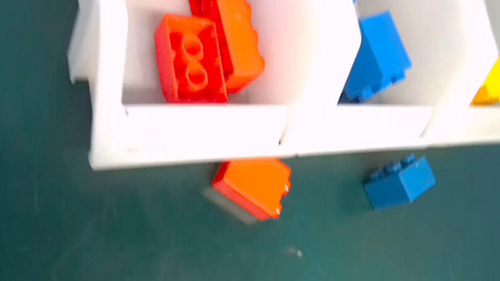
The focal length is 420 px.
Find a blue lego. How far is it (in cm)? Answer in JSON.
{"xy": [397, 184], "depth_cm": 27.8}
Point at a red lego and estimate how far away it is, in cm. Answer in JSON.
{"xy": [184, 39], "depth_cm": 22.7}
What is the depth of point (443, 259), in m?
0.320
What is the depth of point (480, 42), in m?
0.262
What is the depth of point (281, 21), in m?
0.233
